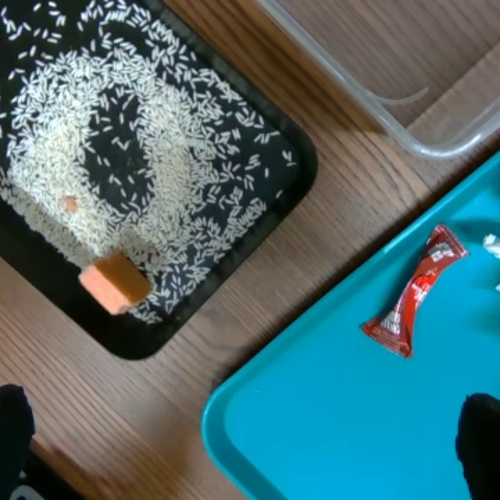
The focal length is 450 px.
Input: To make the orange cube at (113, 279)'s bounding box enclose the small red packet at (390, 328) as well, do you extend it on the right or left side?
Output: Right
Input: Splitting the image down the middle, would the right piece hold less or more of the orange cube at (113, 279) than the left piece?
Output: Less
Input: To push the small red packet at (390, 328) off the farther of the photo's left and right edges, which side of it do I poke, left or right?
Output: Right
